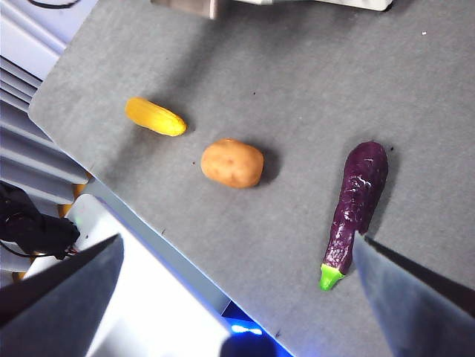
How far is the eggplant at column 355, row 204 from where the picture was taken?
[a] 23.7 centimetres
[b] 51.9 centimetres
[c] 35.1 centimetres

[c] 35.1 centimetres

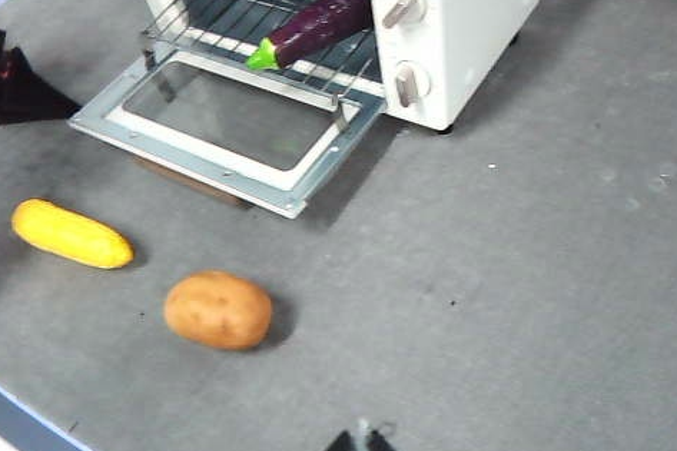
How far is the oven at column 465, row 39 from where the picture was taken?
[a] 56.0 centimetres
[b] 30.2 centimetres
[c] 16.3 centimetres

[a] 56.0 centimetres

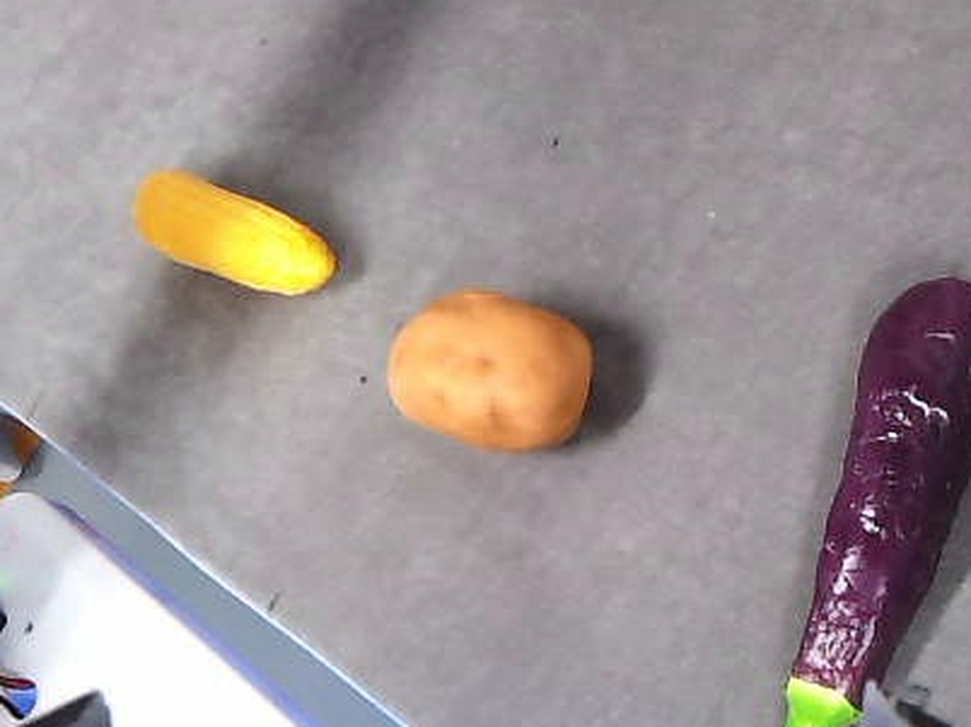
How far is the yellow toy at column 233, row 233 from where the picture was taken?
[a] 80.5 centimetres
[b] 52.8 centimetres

[b] 52.8 centimetres

